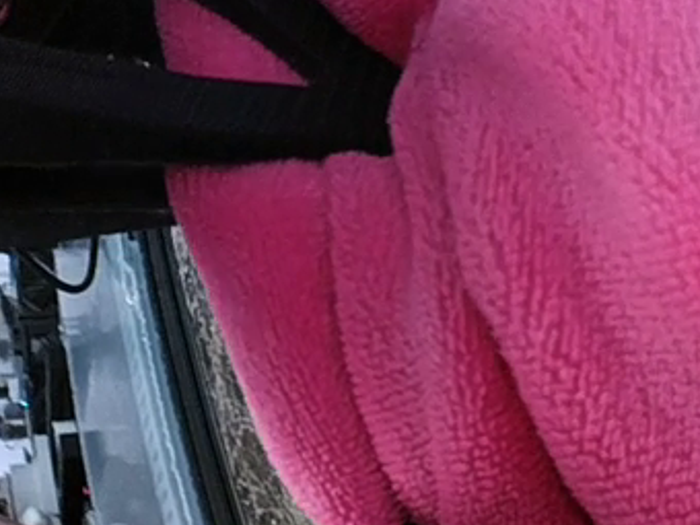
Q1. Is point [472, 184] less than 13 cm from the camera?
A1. yes

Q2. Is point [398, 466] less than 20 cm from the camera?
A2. yes

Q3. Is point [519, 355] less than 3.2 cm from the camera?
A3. no

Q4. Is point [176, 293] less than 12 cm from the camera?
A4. no

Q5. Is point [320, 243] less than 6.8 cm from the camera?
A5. no

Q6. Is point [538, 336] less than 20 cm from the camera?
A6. yes

